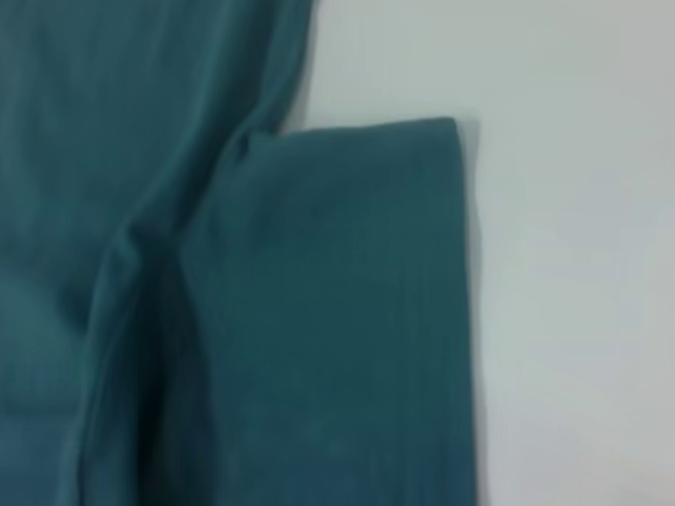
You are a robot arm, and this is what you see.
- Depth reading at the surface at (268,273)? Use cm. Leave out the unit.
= 29.4
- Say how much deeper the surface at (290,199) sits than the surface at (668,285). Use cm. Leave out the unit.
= 5.5
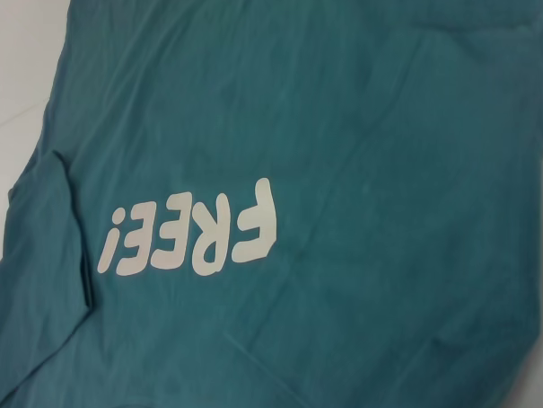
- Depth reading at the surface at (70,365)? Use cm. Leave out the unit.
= 39.8
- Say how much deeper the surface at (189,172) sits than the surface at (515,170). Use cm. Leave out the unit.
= 15.8
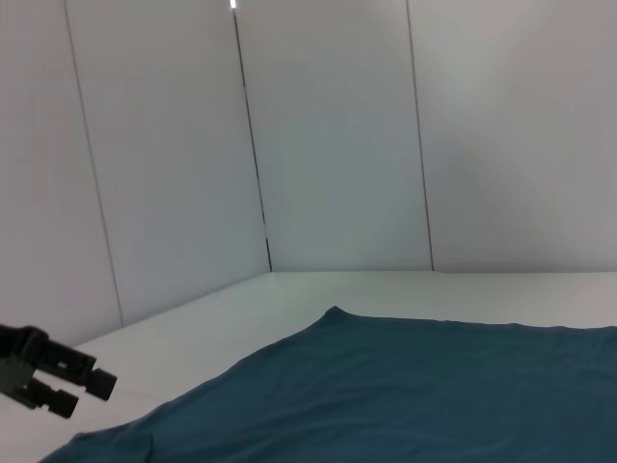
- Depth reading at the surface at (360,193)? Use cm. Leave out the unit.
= 114.7
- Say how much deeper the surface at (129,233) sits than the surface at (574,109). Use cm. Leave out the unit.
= 14.0
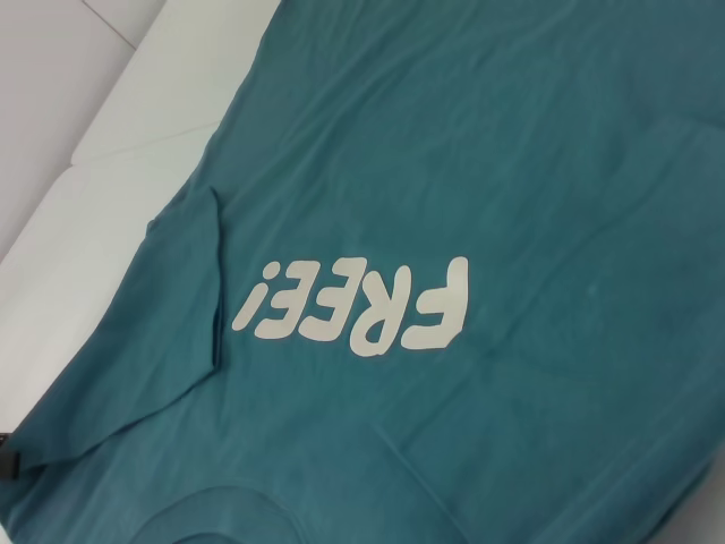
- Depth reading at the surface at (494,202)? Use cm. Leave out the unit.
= 35.2
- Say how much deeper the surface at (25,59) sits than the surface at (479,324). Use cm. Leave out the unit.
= 55.8
